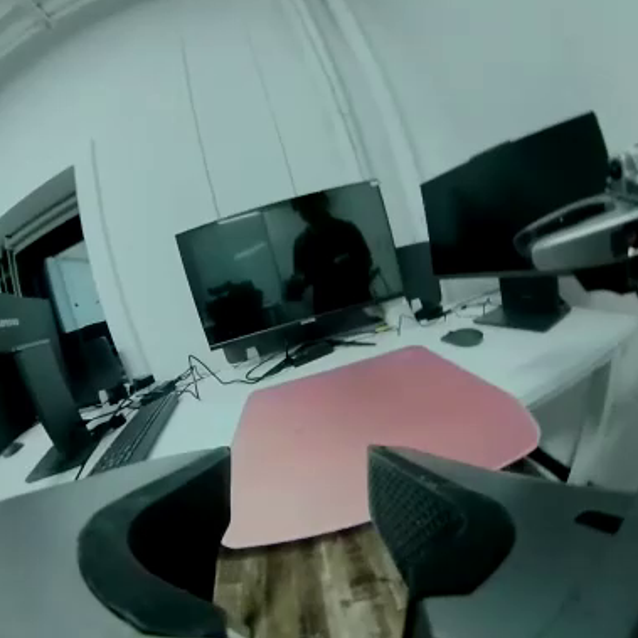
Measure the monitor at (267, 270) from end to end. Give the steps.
Actual size ~ 61.5 cm
Edges: (190, 291), (392, 237)
Apparent size = sqrt((392 - 190)**2 + (291 - 237)**2) = 209 px
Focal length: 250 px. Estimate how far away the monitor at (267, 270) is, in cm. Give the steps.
Depth = focal length * actual size / apparent size = 250 * 61.5 / 209 = 73.6 cm
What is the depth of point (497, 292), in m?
0.820
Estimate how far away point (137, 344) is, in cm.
93.0
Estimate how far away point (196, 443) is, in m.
0.450
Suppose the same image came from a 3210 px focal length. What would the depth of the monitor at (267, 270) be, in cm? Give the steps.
Depth = focal length * actual size / apparent size = 3210 * 61.5 / 209 = 944.6 cm
